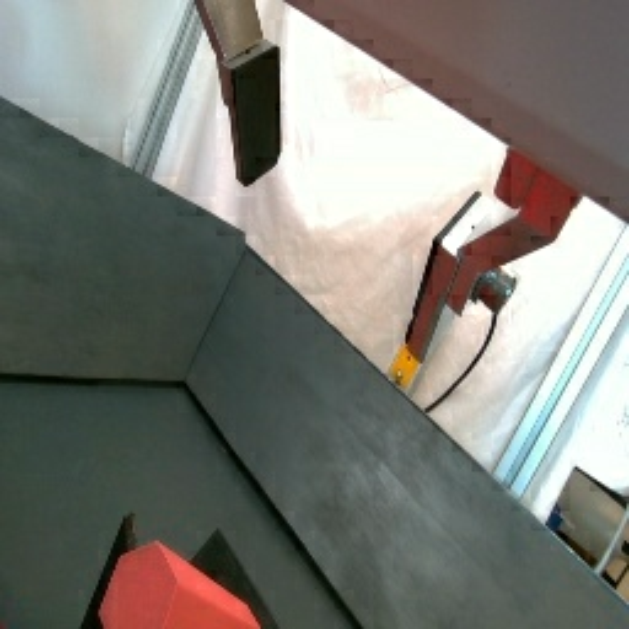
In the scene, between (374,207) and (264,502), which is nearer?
(264,502)

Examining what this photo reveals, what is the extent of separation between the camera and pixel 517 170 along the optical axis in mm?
91

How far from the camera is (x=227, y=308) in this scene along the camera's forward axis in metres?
0.592

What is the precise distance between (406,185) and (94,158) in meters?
0.445

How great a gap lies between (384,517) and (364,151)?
45.5cm

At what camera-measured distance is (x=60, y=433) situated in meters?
0.346

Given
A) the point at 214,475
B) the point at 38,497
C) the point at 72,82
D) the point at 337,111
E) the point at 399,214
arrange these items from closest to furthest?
the point at 38,497
the point at 214,475
the point at 399,214
the point at 337,111
the point at 72,82

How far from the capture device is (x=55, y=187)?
1.338 ft

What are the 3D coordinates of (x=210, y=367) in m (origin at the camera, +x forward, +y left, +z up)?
(0.535, 0.135, -0.052)

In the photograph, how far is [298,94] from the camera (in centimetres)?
75.0

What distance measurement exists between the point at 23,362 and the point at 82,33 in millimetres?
748

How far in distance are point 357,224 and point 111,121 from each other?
2.256 ft

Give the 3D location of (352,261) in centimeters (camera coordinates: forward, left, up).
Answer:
(65.2, -7.7, 7.0)

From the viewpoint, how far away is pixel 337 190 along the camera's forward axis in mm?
681

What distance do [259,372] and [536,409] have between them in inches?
14.35

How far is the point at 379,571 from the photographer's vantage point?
0.397 metres

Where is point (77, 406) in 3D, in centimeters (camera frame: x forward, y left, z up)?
(38.4, 23.1, -6.8)

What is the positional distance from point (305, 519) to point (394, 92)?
1.773 feet

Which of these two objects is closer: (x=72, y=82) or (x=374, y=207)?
(x=374, y=207)

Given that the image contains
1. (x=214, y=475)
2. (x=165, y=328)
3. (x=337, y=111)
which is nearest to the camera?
(x=214, y=475)

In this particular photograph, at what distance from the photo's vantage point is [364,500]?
0.437 metres

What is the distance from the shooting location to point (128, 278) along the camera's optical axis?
469mm
